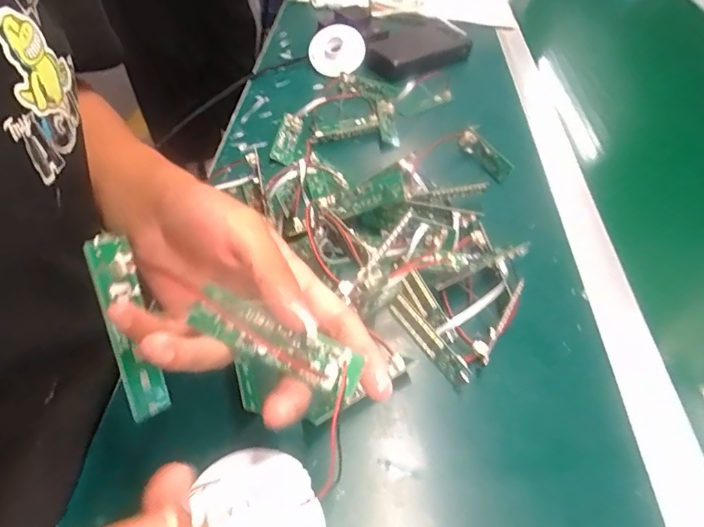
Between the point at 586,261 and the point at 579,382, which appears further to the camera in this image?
the point at 586,261

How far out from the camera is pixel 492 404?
32.2cm

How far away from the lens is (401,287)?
362 mm

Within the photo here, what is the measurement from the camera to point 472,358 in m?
0.331

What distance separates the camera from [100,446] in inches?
11.19

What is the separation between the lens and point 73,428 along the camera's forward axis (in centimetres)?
26.9

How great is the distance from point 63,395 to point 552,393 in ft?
1.010

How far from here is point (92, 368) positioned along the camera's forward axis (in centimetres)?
27.1

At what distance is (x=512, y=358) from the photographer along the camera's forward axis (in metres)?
0.346

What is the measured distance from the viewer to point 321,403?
11.60 inches

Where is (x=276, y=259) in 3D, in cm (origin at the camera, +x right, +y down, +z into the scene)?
(-3.6, -0.2, 22.0)

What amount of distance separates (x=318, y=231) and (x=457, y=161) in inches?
7.70

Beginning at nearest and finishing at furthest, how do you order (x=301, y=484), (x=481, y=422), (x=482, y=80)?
(x=301, y=484), (x=481, y=422), (x=482, y=80)

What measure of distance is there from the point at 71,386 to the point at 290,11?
2.255 feet

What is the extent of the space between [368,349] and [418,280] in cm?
15.5

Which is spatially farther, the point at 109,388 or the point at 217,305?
the point at 109,388

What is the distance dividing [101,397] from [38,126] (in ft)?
0.516

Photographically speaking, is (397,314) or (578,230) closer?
(397,314)

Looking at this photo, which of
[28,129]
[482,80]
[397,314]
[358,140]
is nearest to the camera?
[28,129]

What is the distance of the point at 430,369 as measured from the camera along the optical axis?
0.331 meters

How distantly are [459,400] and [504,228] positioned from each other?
183mm

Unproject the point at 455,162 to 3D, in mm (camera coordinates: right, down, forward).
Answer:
(111, -109, 500)

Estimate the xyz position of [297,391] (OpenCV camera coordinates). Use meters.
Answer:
(-0.023, 0.055, 0.201)
